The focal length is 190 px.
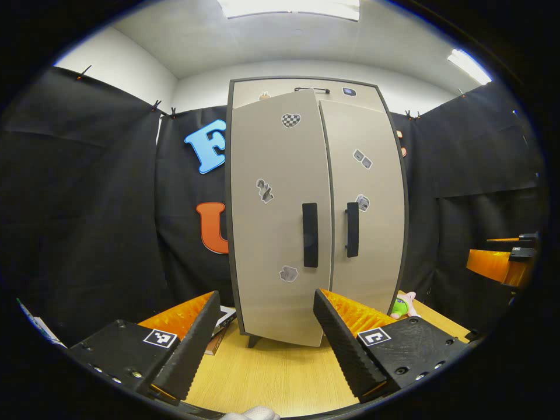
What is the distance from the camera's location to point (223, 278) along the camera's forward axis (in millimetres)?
876

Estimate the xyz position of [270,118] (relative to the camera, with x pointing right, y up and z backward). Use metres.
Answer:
(-0.021, 0.252, -0.399)

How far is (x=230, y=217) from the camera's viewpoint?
0.44 metres

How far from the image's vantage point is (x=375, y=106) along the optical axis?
450mm

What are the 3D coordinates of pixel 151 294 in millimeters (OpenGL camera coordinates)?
(-645, -488, -682)

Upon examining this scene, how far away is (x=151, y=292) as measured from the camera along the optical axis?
2.254ft

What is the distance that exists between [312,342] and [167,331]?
483 mm

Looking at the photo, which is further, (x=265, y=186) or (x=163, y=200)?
(x=163, y=200)

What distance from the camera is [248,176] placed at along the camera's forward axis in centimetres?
42.2

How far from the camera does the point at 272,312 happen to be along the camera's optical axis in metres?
0.42

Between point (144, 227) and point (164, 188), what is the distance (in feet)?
0.83

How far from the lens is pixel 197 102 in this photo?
1.13 m

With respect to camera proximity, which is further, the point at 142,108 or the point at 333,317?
the point at 142,108

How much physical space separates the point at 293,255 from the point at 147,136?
0.95 m

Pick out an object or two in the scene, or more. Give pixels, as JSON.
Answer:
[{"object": "wooden table", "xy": [278, 373]}, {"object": "beige shoe cabinet", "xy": [307, 87]}]

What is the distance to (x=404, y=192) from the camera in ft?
1.37

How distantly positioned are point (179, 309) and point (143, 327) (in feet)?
0.12

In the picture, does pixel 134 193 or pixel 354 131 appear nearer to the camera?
pixel 354 131
